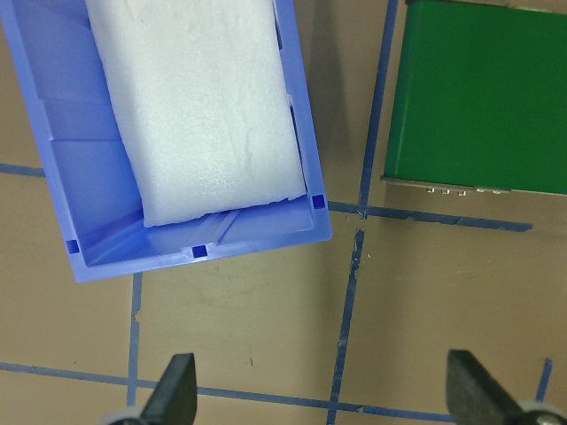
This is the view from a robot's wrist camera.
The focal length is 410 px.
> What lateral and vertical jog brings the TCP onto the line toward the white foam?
3.8 inches to the left and 5.6 inches up
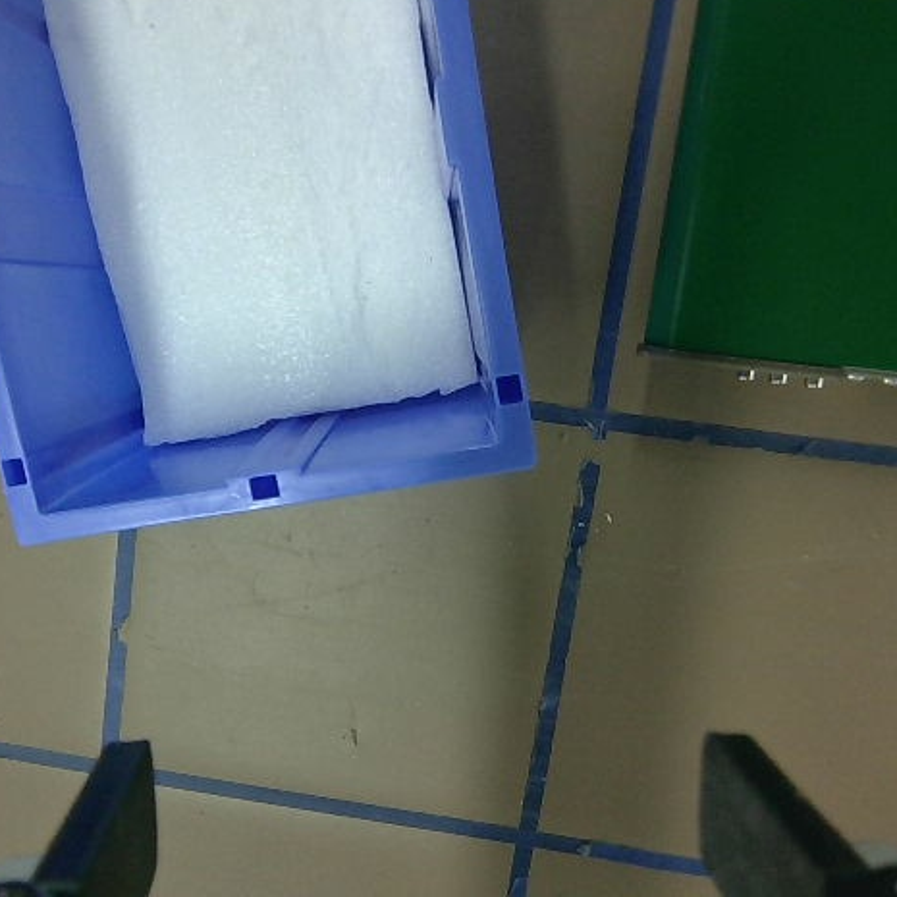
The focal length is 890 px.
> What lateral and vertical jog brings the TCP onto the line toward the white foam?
2.4 inches to the left and 7.0 inches up
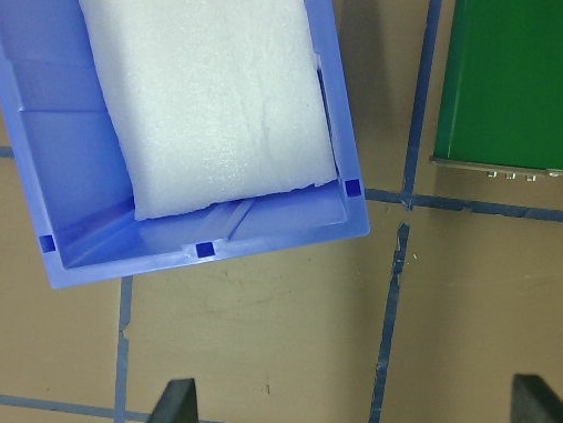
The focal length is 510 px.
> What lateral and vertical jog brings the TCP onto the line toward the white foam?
4.0 inches to the left and 6.7 inches up
